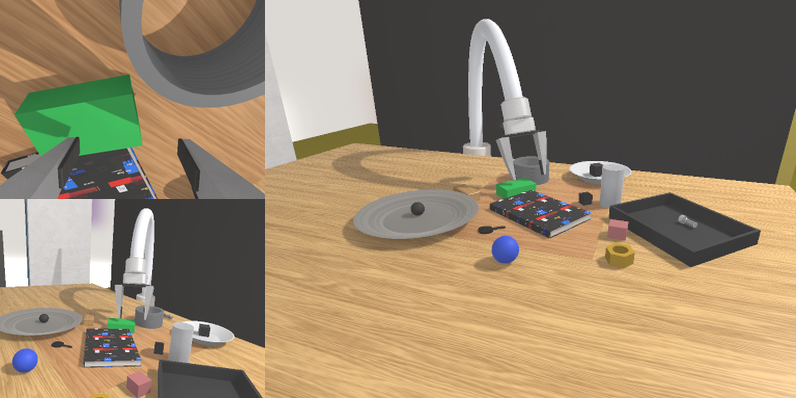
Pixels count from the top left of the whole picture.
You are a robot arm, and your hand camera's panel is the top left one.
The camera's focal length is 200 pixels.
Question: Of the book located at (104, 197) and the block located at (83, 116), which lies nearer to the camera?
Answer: Pretty sure it's the block.

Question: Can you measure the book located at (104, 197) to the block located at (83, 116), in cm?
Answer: About 12 centimeters.

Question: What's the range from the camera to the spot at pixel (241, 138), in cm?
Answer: Roughly 19 centimeters from the viewpoint.

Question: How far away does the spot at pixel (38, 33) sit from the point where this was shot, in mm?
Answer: 122 millimeters.

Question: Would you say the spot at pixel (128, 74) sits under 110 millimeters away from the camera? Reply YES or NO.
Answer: NO

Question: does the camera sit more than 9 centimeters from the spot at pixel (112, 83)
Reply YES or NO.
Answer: YES

